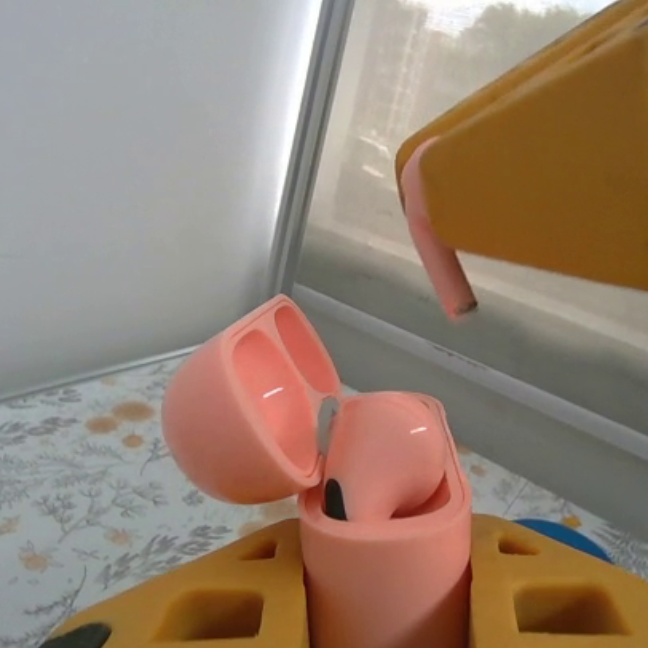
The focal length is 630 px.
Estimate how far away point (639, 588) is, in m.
0.072
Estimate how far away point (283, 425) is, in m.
0.081
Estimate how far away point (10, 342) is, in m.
0.646
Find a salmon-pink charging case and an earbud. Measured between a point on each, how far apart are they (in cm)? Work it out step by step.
Salmon-pink charging case: pixel (388, 575), depth: about 6.9 cm
Earbud: pixel (388, 442), depth: about 7.5 cm
Difference across the image: about 1.3 cm
Depth difference = 7.5 - 6.9 = 0.6 cm
Total distance = sqrt(difference across the image^2 + depth difference^2) = sqrt(1.3^2 + 0.6^2) = 1.4 cm
